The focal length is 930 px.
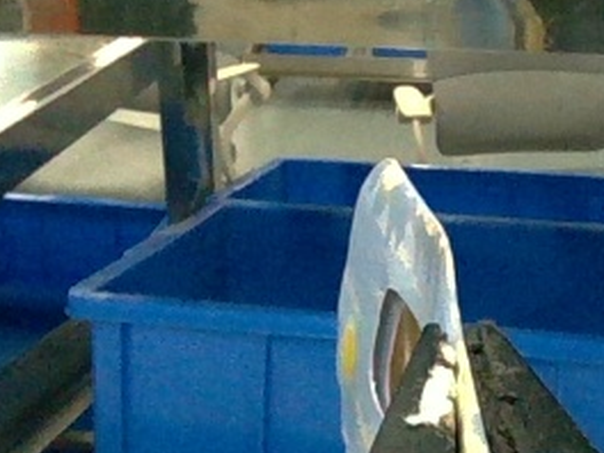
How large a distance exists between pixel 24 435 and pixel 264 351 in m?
0.335

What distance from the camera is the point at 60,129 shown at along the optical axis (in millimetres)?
959

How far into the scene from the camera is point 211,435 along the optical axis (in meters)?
0.638

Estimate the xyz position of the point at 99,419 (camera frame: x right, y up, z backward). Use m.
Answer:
(-0.136, -0.131, -0.654)

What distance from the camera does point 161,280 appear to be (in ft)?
2.542

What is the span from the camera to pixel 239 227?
3.160 feet

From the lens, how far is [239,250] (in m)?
0.967

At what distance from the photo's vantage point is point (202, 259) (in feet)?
2.930

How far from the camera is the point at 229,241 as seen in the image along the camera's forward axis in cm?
96.6

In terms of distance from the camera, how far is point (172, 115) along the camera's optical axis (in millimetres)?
1281

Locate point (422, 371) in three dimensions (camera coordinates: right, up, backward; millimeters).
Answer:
(11, -13, -86)

